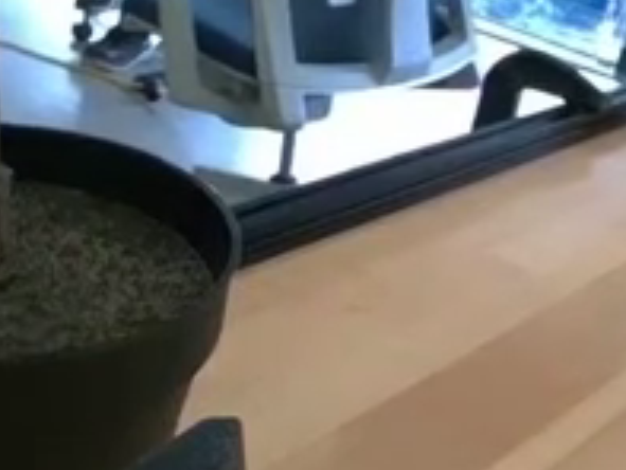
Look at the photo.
Prompt: Estimate the camera's range to the surface at (x=436, y=42).
(a) 20.6 ft
(b) 11.1 ft
(c) 38.1 ft
(d) 6.0 ft
Response: (d) 6.0 ft

Prompt: Estimate the camera's range to the surface at (x=452, y=173).
(a) 2.8 ft
(b) 4.3 ft
(c) 6.7 ft
(d) 1.8 ft
Response: (d) 1.8 ft

Prompt: Estimate the camera's range to the surface at (x=262, y=147).
(a) 30.6 ft
(b) 15.5 ft
(c) 4.0 ft
(d) 7.9 ft
Response: (d) 7.9 ft

Prompt: Estimate the camera's range to the surface at (x=195, y=217).
(a) 0.5 ft
(b) 0.9 ft
Response: (b) 0.9 ft

Prompt: Estimate the camera's range to the surface at (x=268, y=7).
(a) 5.3 ft
(b) 10.5 ft
Response: (a) 5.3 ft

Prompt: Estimate the camera's range to the surface at (x=293, y=77).
(a) 5.4 ft
(b) 13.2 ft
(c) 8.5 ft
Response: (a) 5.4 ft

Prompt: How far back from the lens is the surface at (x=217, y=14)?
(a) 15.6 ft
(b) 11.1 ft
(c) 7.9 ft
(d) 5.6 ft
Response: (d) 5.6 ft

Prompt: Can you measure the surface at (x=436, y=42) to the surface at (x=268, y=7)?
(a) 1.2 ft
(b) 0.8 ft
(c) 2.8 ft
(d) 1.8 ft
Response: (a) 1.2 ft

